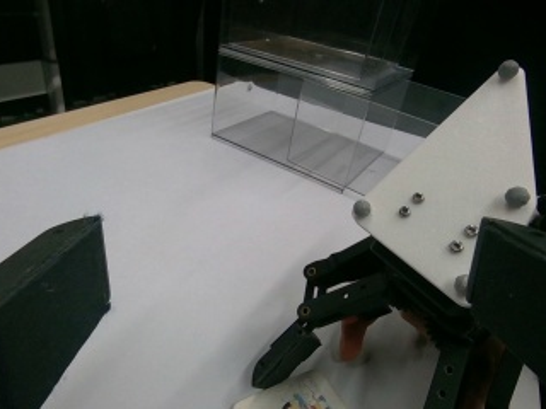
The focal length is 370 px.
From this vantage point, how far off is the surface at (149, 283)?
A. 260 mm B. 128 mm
A. 260 mm
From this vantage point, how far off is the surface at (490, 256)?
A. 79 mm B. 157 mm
A. 79 mm
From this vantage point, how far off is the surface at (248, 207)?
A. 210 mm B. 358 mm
B. 358 mm
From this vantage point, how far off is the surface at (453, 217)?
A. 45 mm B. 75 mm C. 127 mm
C. 127 mm
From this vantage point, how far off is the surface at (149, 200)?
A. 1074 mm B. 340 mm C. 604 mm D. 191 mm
B. 340 mm
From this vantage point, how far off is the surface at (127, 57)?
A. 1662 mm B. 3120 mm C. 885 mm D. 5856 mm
A. 1662 mm
